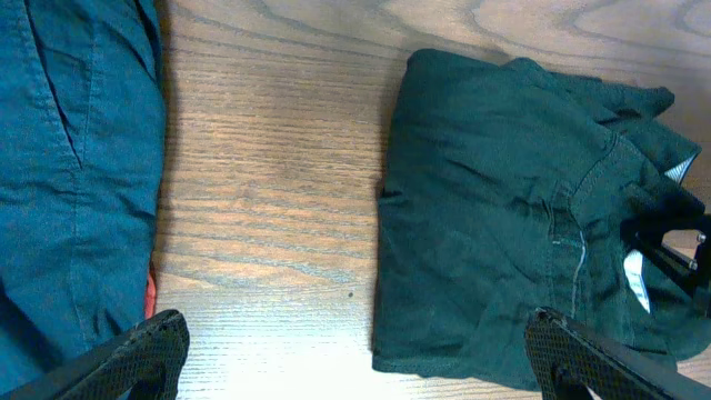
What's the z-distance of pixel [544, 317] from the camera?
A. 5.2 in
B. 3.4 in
B
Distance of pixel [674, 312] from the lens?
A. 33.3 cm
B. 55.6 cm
A
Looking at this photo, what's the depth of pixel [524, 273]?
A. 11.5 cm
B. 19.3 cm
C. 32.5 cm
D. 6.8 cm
C
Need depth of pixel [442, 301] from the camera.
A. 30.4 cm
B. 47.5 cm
A
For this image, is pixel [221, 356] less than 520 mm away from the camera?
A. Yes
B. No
A
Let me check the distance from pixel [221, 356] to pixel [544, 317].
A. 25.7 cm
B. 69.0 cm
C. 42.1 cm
A
